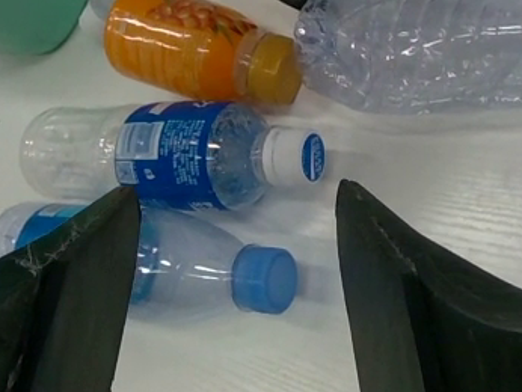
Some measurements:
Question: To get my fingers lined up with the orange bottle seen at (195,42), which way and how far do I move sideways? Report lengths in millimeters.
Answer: 29 millimeters to the left

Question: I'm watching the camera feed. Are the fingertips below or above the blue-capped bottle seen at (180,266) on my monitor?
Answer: above

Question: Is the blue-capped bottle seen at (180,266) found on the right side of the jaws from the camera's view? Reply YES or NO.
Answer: NO

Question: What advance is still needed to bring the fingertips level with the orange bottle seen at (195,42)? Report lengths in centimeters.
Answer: 16.7 centimeters

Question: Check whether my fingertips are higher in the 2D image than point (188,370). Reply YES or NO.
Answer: YES

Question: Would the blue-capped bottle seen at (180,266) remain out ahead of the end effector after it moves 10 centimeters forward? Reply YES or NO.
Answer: NO

